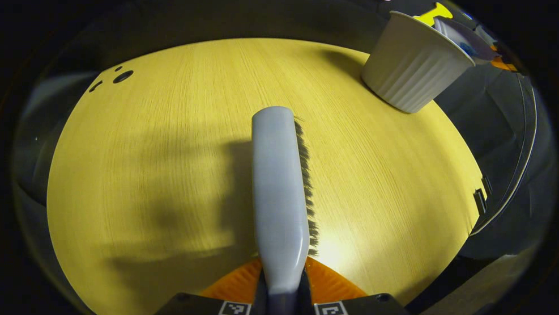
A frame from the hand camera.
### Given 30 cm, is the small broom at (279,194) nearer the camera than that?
yes

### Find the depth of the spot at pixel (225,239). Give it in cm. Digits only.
15.5

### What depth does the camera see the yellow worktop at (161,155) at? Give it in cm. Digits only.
18.9

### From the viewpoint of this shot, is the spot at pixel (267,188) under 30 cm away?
yes

